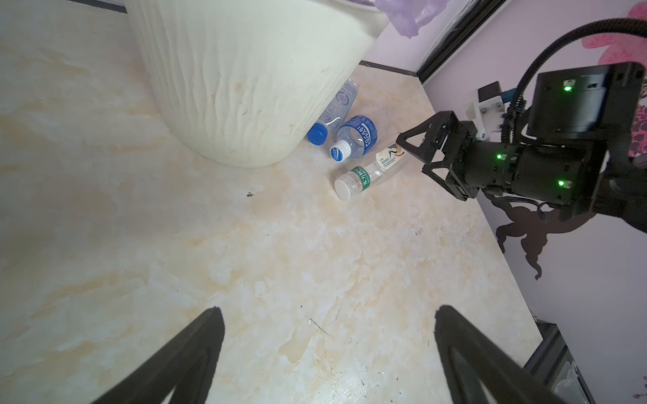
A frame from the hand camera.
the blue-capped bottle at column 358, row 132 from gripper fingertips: 0.327 m.
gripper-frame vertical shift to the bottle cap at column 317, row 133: Up by 0.001 m.
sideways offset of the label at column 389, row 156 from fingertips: Right by 0.114 m.
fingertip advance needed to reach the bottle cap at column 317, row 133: 0.314 m.
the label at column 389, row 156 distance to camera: 0.397 m.
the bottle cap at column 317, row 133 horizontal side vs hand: Left.
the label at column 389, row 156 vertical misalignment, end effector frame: Down by 0.037 m.
